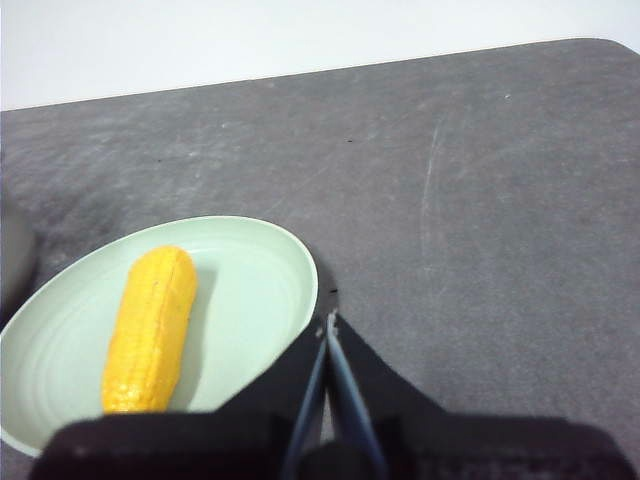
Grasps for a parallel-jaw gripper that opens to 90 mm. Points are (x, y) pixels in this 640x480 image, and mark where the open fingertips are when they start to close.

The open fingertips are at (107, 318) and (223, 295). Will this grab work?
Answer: Yes

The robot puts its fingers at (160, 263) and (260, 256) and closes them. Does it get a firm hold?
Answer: No

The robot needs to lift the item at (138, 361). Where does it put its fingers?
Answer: [[94, 348], [222, 338]]

